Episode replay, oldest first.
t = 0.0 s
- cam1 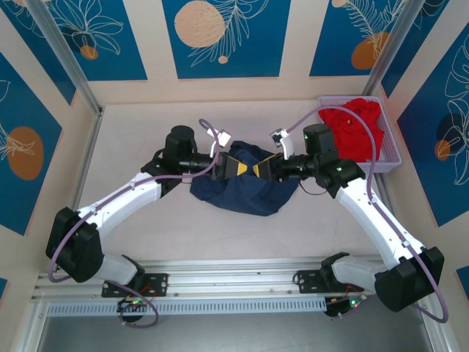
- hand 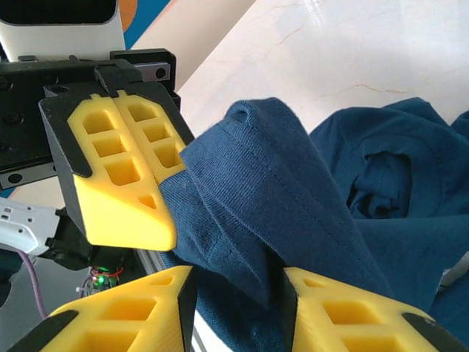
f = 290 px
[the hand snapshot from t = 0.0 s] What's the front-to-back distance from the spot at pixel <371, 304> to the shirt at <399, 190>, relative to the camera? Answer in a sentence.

The shirt at <399, 190> is farther from the camera than the spot at pixel <371, 304> by 8.8 inches.

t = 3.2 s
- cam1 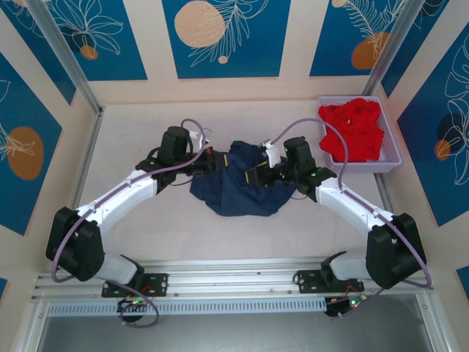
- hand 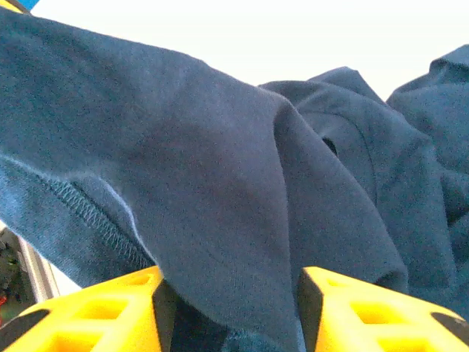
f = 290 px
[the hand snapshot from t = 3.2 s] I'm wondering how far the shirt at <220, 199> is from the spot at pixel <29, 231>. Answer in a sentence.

The real-world distance between the spot at pixel <29, 231> and the shirt at <220, 199> is approximately 2.4 inches.

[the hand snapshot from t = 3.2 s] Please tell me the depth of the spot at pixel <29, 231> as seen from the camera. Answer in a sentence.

The photo places the spot at pixel <29, 231> at a depth of 3.6 inches.

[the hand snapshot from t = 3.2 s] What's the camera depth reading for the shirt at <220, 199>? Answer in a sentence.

Looking through the camera, the shirt at <220, 199> is about 3.6 inches away.

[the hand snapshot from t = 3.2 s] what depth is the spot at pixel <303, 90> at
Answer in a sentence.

The spot at pixel <303, 90> is at a depth of 9.4 inches.

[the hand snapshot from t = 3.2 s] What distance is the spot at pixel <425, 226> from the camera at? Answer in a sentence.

The depth of the spot at pixel <425, 226> is 7.0 inches.

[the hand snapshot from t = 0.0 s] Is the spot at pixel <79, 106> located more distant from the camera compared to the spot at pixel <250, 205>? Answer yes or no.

Yes.

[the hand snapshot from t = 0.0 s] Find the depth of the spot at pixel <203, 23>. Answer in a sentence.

The spot at pixel <203, 23> sits 28.4 inches from the camera.

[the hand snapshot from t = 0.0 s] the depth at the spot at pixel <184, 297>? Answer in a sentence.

From where the picture was taken, the spot at pixel <184, 297> is about 3.0 inches away.

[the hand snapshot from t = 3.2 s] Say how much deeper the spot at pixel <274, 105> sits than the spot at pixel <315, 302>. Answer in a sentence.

From the camera, the spot at pixel <274, 105> is more distant than the spot at pixel <315, 302> by 1.6 inches.

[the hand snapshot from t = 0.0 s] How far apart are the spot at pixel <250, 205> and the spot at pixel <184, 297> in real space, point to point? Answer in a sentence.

The straight-line distance between the spot at pixel <250, 205> and the spot at pixel <184, 297> is 1.3 inches.

